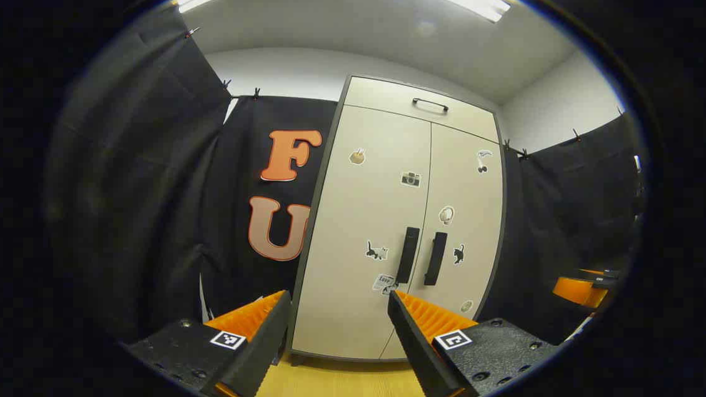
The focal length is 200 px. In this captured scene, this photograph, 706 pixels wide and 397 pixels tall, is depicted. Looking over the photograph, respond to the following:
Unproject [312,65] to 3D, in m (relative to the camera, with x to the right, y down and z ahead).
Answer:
(-0.385, -1.548, 1.592)

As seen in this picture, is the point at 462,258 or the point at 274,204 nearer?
the point at 462,258

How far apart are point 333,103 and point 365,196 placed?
826 mm

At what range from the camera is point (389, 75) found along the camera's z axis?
1.68 m

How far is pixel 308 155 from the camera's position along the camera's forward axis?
0.94m

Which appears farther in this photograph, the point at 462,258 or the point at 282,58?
the point at 282,58

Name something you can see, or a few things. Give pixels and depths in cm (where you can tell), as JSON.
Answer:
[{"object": "wooden floor", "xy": [343, 389]}, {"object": "shoe cabinet", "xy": [403, 217], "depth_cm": 47.0}]

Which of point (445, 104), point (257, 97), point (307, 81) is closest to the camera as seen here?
point (445, 104)

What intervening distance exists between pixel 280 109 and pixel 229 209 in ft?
2.25

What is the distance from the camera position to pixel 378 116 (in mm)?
518

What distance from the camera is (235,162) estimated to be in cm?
89.4

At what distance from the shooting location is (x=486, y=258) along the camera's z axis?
43.5cm

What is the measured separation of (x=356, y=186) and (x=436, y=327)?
0.41 metres

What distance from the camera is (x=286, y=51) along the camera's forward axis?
1587 millimetres

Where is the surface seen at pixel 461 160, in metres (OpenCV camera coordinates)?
(0.303, -0.117, 0.492)

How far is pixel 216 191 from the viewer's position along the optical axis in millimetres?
823

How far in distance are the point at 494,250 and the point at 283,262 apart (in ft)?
2.88

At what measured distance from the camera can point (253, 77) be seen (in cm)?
147.8
